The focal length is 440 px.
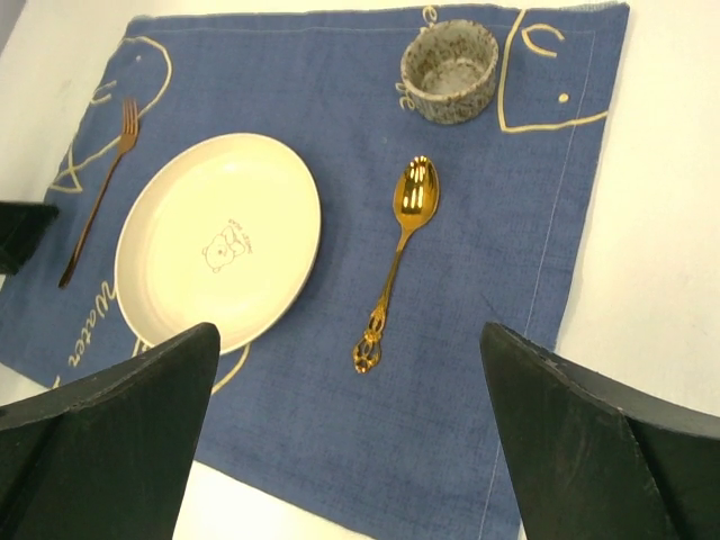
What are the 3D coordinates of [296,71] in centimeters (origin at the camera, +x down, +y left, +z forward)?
(-19.6, 6.2, 42.5)

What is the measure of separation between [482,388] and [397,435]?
0.211 feet

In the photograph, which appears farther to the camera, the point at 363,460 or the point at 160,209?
the point at 160,209

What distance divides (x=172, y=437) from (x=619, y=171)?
31.6cm

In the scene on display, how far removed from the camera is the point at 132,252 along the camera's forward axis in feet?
1.30

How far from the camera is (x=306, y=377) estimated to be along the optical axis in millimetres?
327

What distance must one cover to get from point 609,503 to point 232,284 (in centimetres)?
33.0

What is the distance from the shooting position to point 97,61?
0.54 meters

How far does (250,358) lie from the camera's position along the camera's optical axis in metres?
0.34

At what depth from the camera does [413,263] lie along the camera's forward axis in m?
0.33

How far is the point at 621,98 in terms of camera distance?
31.5cm

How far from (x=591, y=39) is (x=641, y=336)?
0.23 m

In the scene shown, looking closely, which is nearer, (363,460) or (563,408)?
(563,408)

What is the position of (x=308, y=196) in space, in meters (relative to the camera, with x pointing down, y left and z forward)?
(-0.064, 0.042, 0.363)

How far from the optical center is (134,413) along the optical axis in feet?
0.30

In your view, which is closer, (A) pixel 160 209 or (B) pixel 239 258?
(B) pixel 239 258

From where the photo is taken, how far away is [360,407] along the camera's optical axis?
0.31 m

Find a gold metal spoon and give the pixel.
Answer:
[395,264]
